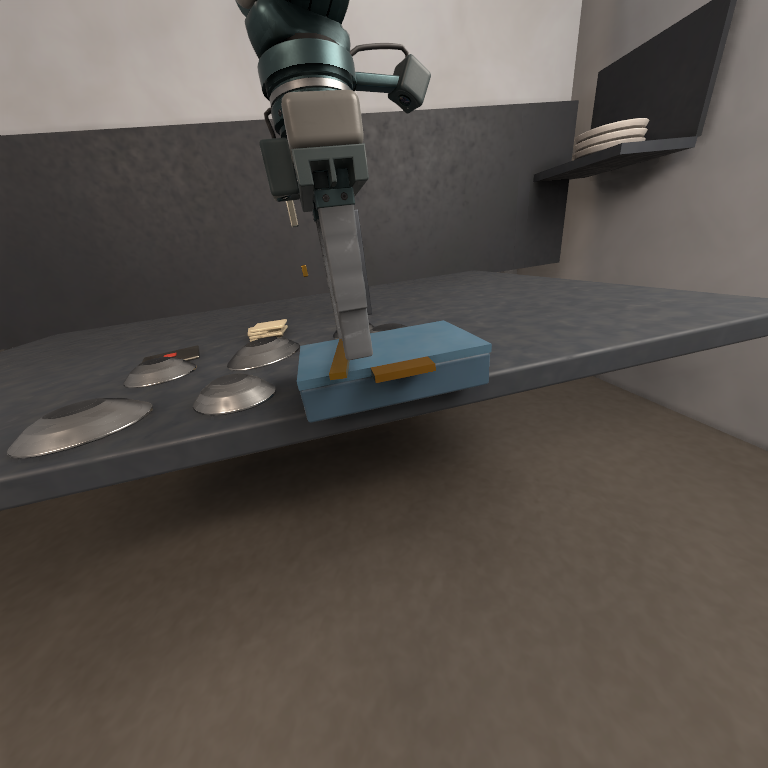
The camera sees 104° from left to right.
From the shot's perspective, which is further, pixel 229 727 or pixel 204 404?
pixel 229 727

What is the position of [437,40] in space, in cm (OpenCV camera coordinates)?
(26.6, -170.9, 148.0)

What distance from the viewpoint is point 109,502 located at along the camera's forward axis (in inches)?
61.76

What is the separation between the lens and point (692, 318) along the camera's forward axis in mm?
577

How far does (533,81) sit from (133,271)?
7.781ft

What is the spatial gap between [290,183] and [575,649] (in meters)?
1.20

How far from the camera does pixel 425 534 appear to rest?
1.18 metres

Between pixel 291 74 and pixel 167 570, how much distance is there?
1.56m

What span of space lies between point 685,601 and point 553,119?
228.0 centimetres

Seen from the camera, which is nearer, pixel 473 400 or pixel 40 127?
pixel 473 400

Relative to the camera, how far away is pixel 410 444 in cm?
170.9

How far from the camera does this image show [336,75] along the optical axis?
8.02 inches

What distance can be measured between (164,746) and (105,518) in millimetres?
1131

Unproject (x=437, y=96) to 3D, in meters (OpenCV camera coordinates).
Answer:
(0.282, -1.515, 1.568)

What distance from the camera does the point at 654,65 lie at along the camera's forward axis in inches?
55.97

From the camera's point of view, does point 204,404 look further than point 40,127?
No

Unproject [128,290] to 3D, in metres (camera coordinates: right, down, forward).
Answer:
(-1.329, -0.486, 1.547)

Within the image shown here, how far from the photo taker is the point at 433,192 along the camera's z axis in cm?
168.7

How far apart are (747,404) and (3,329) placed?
11.894ft

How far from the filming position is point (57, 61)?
1237mm

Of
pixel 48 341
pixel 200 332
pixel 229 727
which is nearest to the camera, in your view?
pixel 229 727

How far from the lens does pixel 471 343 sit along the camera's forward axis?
0.41m

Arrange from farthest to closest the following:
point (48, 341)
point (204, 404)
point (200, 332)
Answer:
1. point (48, 341)
2. point (200, 332)
3. point (204, 404)
